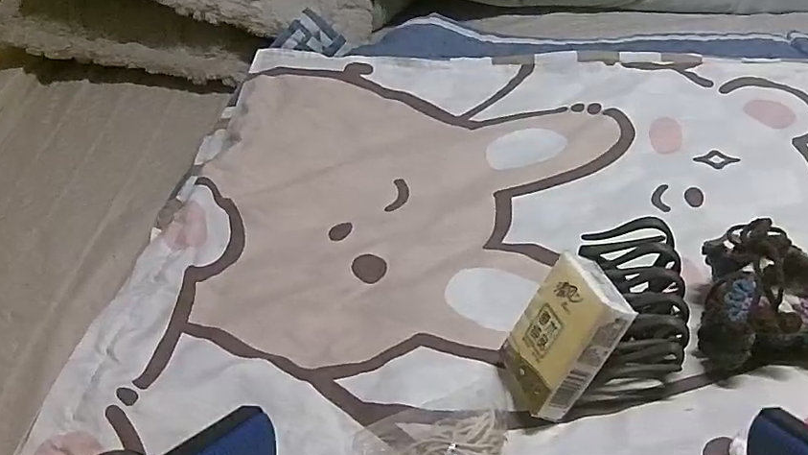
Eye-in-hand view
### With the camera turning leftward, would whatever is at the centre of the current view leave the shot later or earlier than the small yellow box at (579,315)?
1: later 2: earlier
1

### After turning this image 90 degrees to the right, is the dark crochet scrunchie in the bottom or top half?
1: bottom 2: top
1

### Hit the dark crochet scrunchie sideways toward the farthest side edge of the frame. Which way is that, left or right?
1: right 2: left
2

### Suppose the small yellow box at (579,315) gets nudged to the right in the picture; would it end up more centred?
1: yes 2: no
2

